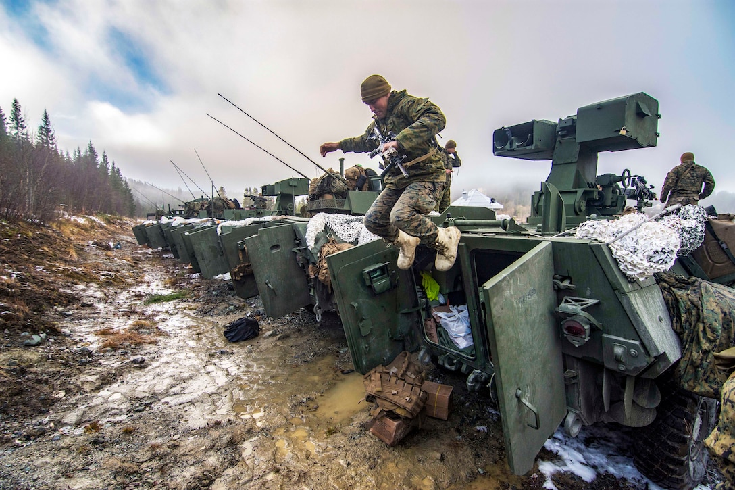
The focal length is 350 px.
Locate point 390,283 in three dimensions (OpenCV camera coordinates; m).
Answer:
(0.20, 0.33, 2.97)

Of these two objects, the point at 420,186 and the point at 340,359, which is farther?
the point at 340,359

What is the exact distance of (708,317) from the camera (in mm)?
1821

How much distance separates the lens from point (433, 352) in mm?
3000

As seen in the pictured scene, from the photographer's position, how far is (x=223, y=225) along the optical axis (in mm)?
6570

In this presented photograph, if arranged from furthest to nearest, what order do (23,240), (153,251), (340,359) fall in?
(153,251) > (23,240) > (340,359)

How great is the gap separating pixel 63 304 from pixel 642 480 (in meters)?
7.26

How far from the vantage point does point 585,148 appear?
5156 millimetres

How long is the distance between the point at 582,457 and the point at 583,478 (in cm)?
23

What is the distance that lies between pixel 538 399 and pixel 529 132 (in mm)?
4678

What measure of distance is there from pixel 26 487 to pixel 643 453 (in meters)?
3.50

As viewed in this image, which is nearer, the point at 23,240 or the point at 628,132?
the point at 628,132

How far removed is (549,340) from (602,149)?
471cm

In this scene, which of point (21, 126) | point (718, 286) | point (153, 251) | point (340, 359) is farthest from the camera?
point (21, 126)

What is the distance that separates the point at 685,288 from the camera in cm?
203

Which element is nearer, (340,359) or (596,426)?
(596,426)

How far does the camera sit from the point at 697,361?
1809 mm

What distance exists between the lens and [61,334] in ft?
14.0

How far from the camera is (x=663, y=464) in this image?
6.63 ft

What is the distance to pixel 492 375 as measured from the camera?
241cm

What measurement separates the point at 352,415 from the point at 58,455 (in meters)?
1.91

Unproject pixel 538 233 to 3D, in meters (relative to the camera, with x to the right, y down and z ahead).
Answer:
(1.21, -0.08, 2.46)

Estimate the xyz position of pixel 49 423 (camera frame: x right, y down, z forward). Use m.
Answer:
(-2.29, 1.29, 2.50)
